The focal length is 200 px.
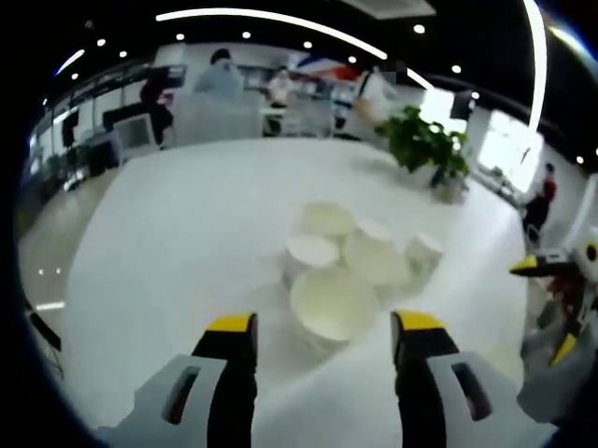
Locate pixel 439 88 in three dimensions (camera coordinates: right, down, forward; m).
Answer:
(3.122, -3.671, 3.480)

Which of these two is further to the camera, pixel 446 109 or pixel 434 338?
pixel 446 109

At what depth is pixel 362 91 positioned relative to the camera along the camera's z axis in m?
1.130

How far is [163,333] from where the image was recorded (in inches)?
6.01

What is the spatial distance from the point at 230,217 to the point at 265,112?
2.673 m

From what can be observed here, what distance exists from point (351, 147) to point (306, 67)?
4.558 metres

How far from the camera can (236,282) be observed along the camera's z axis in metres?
0.242

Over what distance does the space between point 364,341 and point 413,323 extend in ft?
0.511

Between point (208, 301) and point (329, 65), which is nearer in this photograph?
point (208, 301)

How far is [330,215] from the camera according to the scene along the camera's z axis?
0.258 meters

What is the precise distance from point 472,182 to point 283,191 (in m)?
1.648

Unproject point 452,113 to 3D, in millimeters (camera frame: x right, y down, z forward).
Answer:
(1471, -1281, 1552)

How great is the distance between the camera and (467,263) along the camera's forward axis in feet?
1.193

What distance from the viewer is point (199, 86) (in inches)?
54.30

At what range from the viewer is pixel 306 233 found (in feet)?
0.746

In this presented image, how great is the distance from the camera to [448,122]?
12.111 feet

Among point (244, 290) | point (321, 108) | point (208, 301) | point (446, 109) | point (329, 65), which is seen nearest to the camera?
point (208, 301)

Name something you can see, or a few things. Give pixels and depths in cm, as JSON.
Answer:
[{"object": "white worktop", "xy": [168, 243], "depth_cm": 26.3}]
